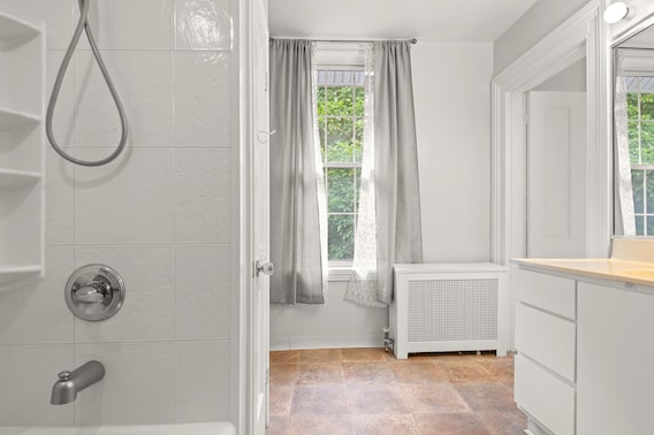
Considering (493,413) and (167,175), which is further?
(493,413)

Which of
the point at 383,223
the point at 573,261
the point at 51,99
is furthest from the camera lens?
the point at 383,223

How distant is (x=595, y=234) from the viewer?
2195 mm

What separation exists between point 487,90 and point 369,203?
147 centimetres

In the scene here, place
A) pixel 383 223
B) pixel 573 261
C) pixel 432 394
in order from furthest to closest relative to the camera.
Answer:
1. pixel 383 223
2. pixel 432 394
3. pixel 573 261

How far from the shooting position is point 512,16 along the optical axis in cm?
303

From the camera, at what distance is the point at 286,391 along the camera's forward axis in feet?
7.84

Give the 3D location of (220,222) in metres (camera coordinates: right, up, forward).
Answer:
(-0.31, -0.02, 1.11)

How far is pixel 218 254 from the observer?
1.11 meters

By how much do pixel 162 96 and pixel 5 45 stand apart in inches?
17.2

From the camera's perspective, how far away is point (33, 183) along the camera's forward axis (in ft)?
3.48

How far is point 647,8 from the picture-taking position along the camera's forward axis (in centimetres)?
194

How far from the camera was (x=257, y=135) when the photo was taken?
156 cm

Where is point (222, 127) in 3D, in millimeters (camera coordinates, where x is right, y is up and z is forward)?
(-306, 264, 1120)

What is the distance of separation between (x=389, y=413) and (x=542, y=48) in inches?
103

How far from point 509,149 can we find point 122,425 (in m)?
3.26

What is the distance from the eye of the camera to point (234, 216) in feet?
3.66

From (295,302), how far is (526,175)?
221cm

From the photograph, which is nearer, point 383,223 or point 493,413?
point 493,413

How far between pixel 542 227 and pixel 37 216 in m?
3.26

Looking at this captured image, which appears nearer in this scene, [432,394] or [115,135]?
[115,135]

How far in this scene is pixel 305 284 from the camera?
317 cm

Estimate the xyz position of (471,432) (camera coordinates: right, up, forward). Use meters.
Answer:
(0.74, -1.10, 1.93)
